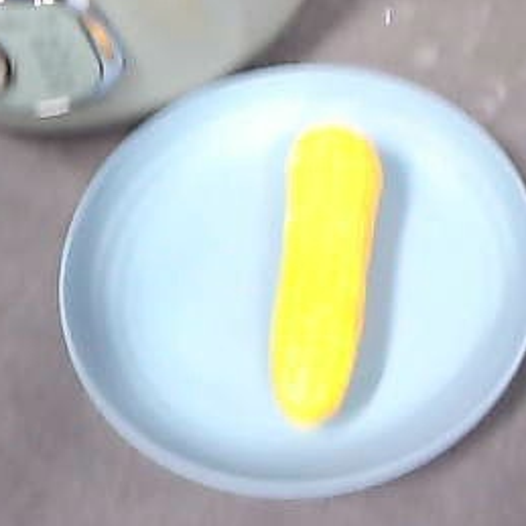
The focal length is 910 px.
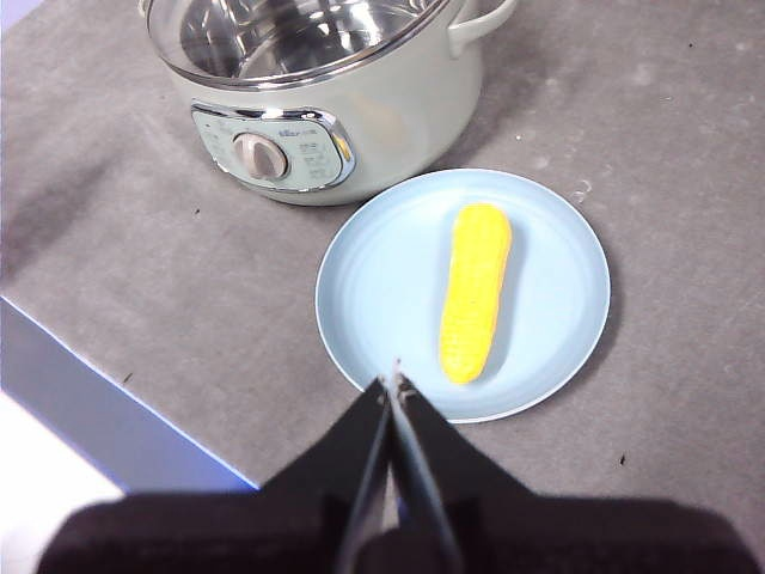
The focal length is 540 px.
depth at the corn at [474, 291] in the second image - 348 mm.
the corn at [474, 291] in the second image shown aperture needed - 35 mm.
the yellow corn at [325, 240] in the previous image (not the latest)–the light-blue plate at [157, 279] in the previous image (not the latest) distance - 83 mm.
